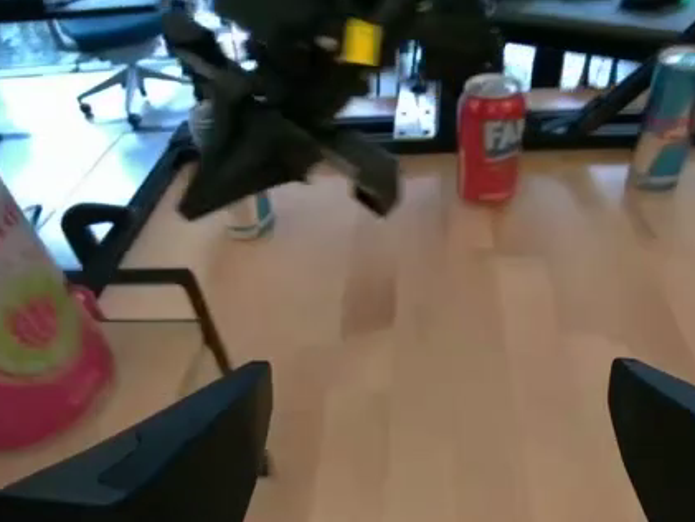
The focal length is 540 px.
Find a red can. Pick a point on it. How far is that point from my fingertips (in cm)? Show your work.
Where the fingertips would meet: pixel (427, 383), depth ≈ 11.0 cm
Red can: pixel (492, 108), depth ≈ 50.2 cm
Forward = object depth − fingertip depth = 50.2 − 11.0 = 39.2 cm
Right of the fingertips ≈ 9.8 cm
Down from the fingertips ≈ -19.0 cm
Straight-line distance = √(forward² + right² + down²) = √(39.2² + 9.8² + (-19.0)²) = 44.7 cm
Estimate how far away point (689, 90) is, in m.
0.506
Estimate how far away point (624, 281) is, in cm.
48.1
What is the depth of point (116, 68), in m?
3.251
